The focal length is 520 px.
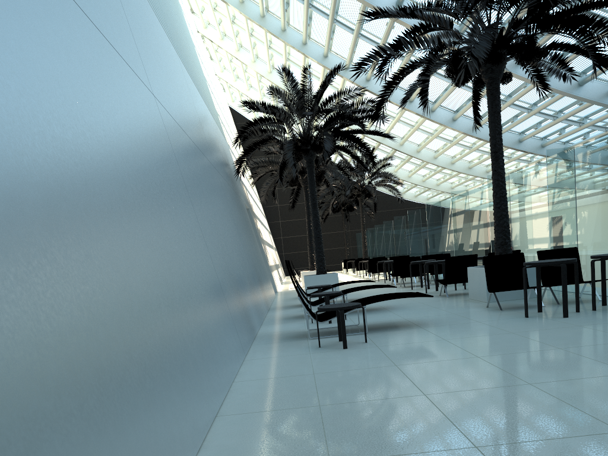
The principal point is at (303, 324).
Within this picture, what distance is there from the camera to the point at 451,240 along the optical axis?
55.6ft

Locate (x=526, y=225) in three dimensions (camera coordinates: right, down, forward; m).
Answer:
(4.93, -2.19, 11.45)

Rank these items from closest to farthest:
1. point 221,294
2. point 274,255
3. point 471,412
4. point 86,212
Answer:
point 86,212, point 471,412, point 221,294, point 274,255

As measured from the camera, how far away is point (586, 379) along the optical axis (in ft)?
13.1

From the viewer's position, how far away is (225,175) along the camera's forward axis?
1295cm

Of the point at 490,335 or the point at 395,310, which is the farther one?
the point at 395,310

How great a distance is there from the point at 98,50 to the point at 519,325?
5605 millimetres

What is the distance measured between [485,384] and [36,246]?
3359mm

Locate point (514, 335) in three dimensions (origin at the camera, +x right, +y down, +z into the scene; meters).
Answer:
(2.47, 0.13, 6.08)

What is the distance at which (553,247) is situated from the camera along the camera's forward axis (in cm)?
950

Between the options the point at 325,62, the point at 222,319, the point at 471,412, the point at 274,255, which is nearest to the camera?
the point at 471,412

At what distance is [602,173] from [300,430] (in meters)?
7.77

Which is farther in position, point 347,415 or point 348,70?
point 348,70

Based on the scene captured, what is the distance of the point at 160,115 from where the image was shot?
608 centimetres

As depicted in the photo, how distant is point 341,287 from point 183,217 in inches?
547

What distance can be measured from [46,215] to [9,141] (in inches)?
12.5

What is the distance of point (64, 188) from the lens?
98.6 inches

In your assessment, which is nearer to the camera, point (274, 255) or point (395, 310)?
point (395, 310)

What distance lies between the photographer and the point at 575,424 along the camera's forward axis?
121 inches

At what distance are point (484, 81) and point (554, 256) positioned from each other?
3652 mm

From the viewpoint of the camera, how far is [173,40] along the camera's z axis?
11.0 meters

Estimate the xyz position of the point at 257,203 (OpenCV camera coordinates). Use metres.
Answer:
(-2.81, -7.39, 31.62)

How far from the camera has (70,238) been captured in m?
2.38
